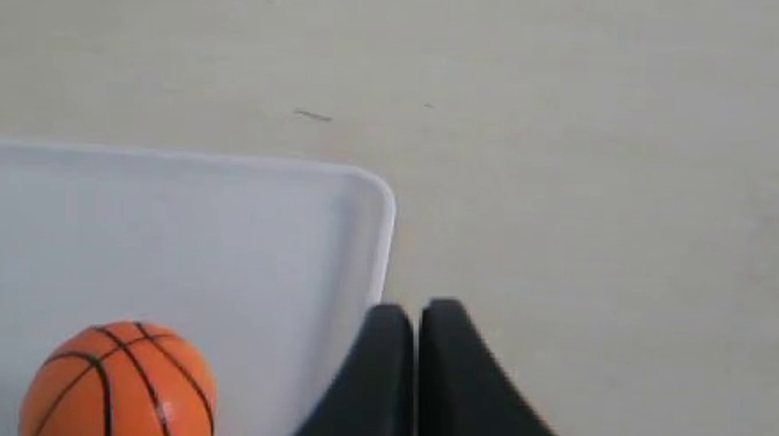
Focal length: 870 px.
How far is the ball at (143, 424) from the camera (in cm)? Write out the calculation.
Physical size ≈ 5.6 cm
Edge pixels: (20, 424), (213, 424)
Apparent size = 213 - 20 = 193 px
Depth = focal length * physical size / apparent size = 870 * 5.6 / 193 = 25.2 cm
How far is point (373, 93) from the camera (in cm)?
49.9
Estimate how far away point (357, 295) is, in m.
0.368
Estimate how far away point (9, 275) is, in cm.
37.4
